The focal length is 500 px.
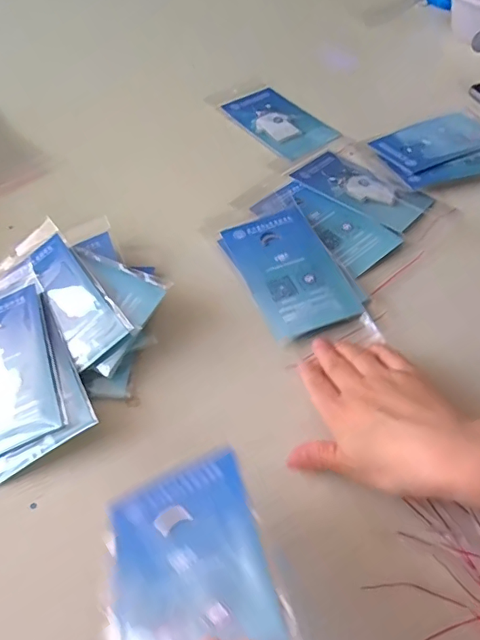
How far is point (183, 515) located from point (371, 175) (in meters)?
0.416

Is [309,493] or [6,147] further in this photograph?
[6,147]

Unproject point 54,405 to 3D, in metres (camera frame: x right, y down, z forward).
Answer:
(-0.133, 0.062, 0.365)

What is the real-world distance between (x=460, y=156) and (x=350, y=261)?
0.659ft

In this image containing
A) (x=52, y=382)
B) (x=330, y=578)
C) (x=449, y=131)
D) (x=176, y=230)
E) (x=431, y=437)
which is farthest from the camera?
(x=449, y=131)

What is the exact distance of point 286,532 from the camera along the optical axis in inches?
12.76

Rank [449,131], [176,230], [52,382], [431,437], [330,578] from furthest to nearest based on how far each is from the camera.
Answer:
[449,131] > [176,230] > [52,382] > [330,578] > [431,437]

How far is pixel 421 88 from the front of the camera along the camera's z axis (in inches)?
26.45

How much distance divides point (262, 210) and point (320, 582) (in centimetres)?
34.4

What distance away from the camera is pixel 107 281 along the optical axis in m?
0.427

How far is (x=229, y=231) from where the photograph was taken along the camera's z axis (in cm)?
48.1

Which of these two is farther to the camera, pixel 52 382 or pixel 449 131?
pixel 449 131

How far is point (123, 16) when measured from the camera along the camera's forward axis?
1043mm

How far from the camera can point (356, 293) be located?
0.434 meters

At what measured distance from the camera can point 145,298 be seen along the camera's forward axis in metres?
0.413

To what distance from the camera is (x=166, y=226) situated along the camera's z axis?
0.511 metres

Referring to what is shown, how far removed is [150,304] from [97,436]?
4.32 inches

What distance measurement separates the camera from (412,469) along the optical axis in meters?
0.284

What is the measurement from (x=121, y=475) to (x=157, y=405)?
5.8cm

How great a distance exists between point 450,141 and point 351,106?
203 mm

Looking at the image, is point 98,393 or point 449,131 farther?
point 449,131

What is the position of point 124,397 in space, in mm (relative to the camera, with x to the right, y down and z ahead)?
(-89, 60, 389)

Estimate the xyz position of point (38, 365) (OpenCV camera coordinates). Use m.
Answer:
(-0.151, 0.035, 0.384)
